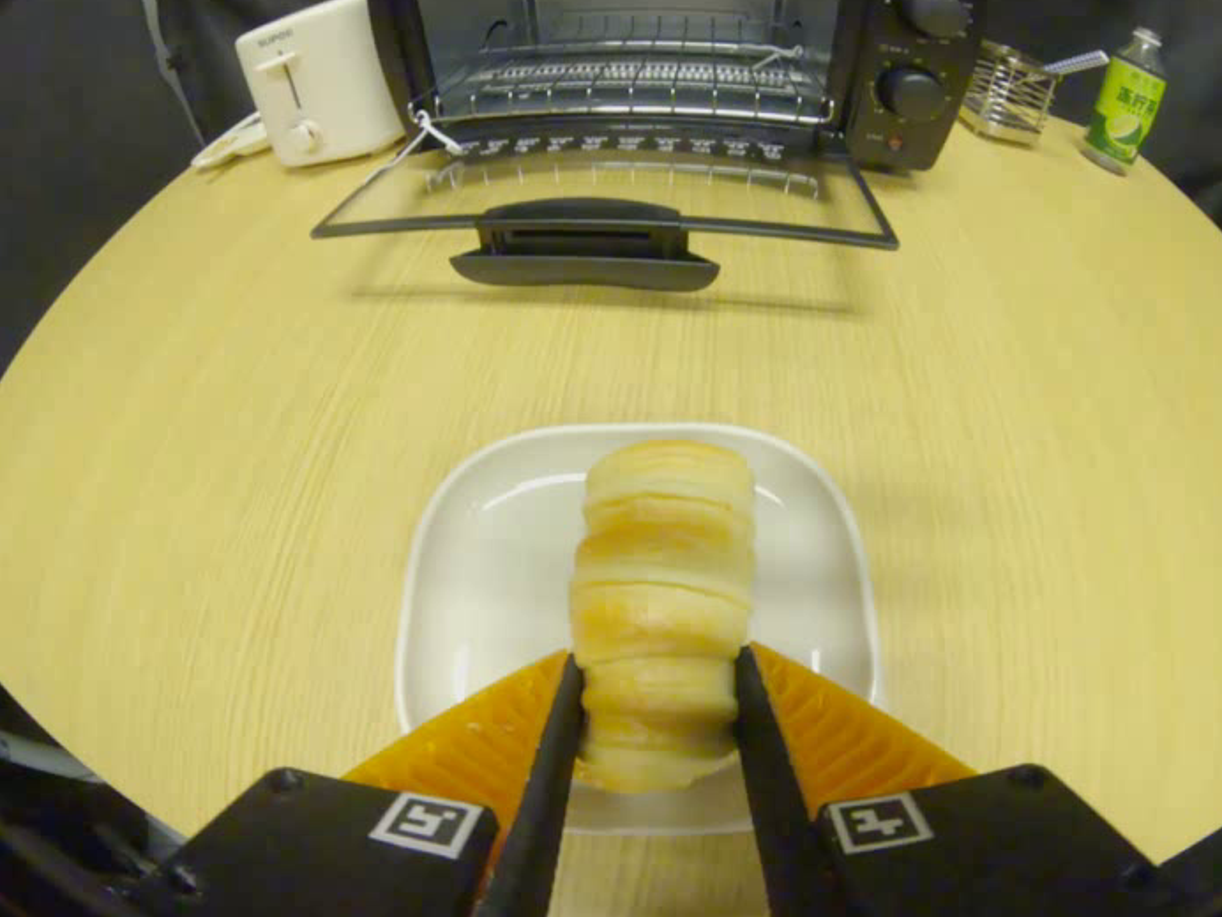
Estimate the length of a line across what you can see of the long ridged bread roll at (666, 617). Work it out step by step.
Actual size: about 4.3 cm
Edges: (567, 617), (749, 617)
Size in the image = 749 - 567 = 182 px
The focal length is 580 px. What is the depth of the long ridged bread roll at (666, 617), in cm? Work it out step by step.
Depth = focal length * actual size / size in the image = 580 * 4.3 / 182 = 13.7 cm
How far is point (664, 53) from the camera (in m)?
0.36
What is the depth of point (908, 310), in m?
0.24
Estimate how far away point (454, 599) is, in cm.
16.4
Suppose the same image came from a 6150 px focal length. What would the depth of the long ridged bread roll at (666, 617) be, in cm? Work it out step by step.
Depth = focal length * actual size / size in the image = 6150 * 4.3 / 182 = 145.3 cm
